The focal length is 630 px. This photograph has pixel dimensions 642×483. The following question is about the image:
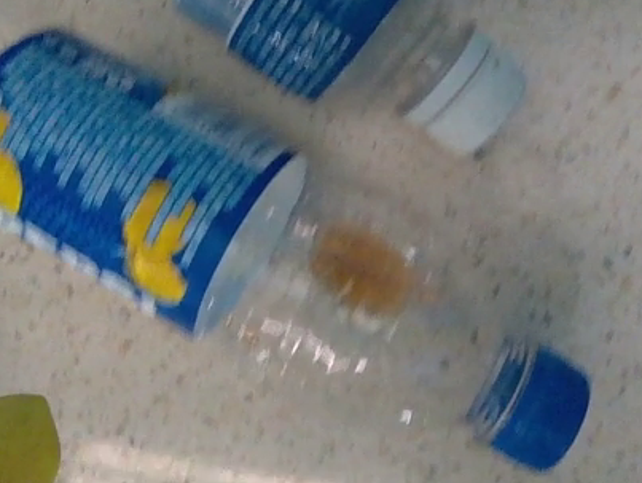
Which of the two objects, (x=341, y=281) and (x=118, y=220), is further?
(x=341, y=281)

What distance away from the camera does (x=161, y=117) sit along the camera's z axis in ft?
0.513

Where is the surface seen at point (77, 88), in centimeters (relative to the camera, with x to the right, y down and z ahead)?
(-6.1, -3.8, 15.6)

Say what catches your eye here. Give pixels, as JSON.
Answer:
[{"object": "clear bottle", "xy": [126, 188]}]

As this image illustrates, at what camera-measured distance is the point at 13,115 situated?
15.4 centimetres

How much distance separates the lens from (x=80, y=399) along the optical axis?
229 millimetres

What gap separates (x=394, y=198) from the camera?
196mm

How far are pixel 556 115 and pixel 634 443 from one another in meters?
0.104

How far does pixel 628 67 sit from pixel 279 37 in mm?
106

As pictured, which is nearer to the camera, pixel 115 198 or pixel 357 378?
pixel 115 198

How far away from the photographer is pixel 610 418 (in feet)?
0.631

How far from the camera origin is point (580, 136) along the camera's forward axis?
0.182 meters

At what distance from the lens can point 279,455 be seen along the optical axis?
0.709 feet

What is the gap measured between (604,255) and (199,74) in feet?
0.460

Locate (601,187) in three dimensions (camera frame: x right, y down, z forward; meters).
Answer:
(0.085, -0.016, 0.183)

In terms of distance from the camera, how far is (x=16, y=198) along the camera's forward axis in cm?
15.9

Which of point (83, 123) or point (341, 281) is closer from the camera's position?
point (83, 123)

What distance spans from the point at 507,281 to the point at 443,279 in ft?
0.064
